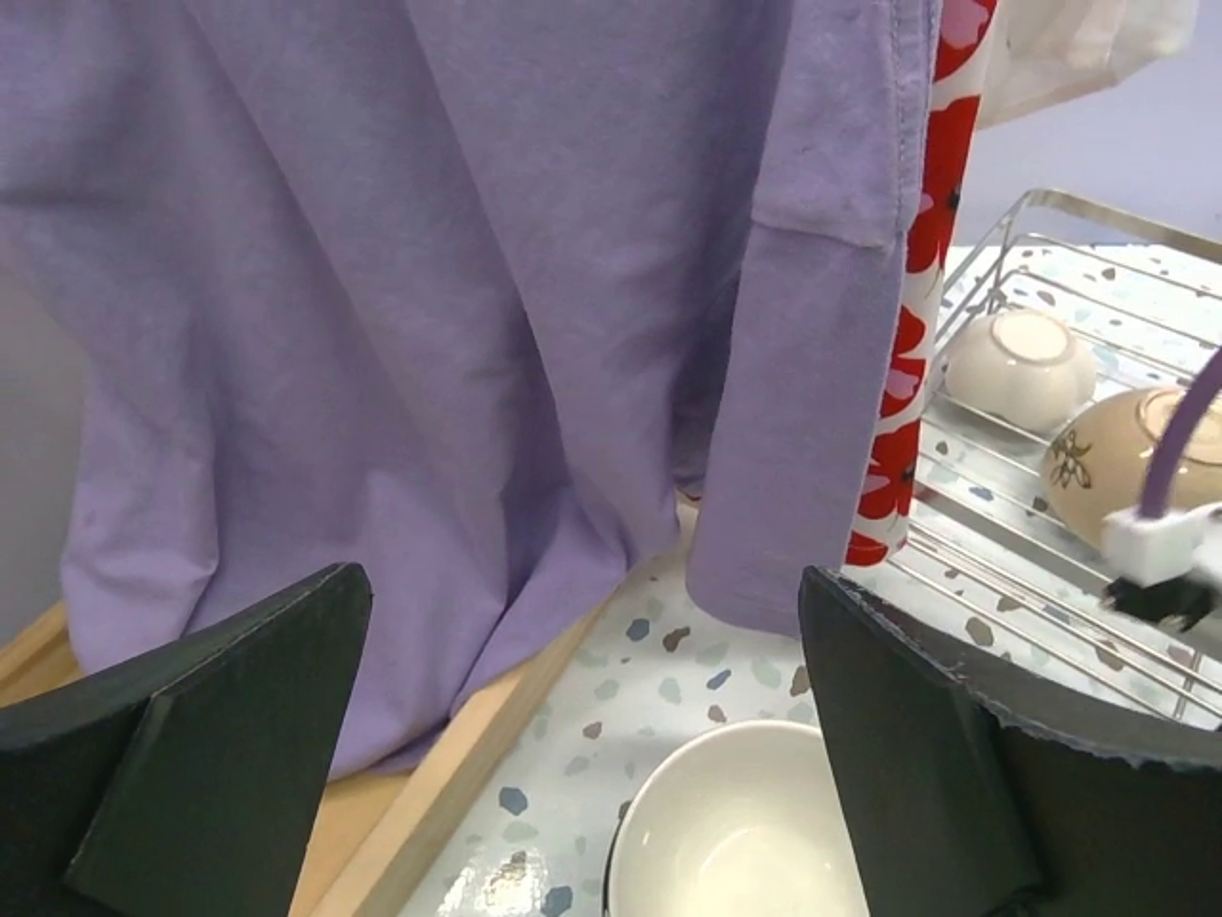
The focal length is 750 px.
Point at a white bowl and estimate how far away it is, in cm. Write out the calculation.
Position in the image: (1020, 367)
Edge pixels: (955, 338), (1090, 394)
Size in the image = √((1090 − 955)² + (394 − 338)²) = 146 px
Actual size ≈ 9.4 cm
Depth = focal length × actual size / size in the image = 750 × 9.4 / 146 = 48.3 cm
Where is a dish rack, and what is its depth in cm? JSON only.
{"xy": [1135, 297], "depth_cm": 62.3}
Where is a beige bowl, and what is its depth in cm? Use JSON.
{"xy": [1093, 469], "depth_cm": 42.2}
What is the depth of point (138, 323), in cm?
28.5
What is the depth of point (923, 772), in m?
0.091
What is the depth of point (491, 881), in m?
0.349
